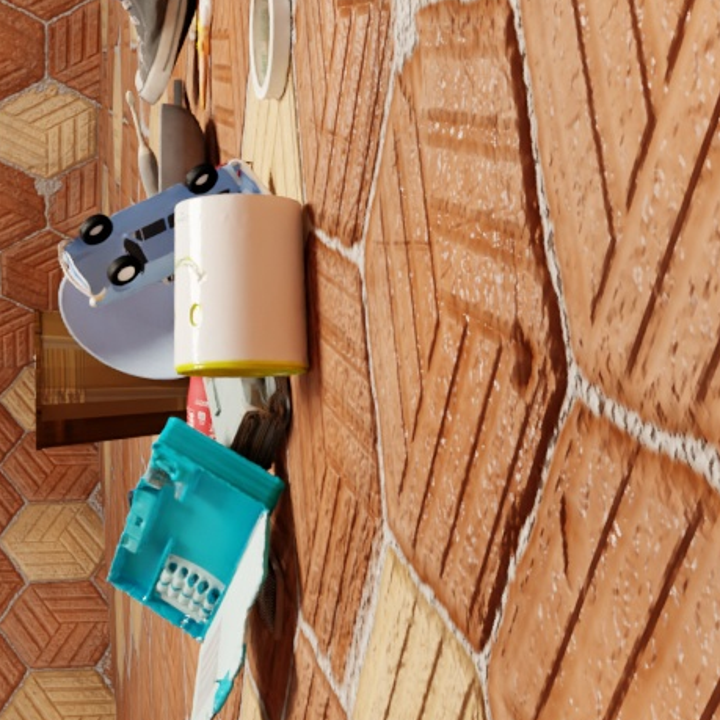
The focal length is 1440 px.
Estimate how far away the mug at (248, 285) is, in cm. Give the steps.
Edges: (240, 193), (240, 377)
Real size ~ 11.4 cm
Size in pixels = 377 - 193 = 184 px
Distance = focal length * real size / size in pixels = 1440 * 11.4 / 184 = 89.2 cm
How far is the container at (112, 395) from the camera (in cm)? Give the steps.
Edges: (34, 382), (188, 382)
Real size ~ 14.4 cm
Size in pixels = 188 - 34 = 154 px
Distance = focal length * real size / size in pixels = 1440 * 14.4 / 154 = 134.6 cm
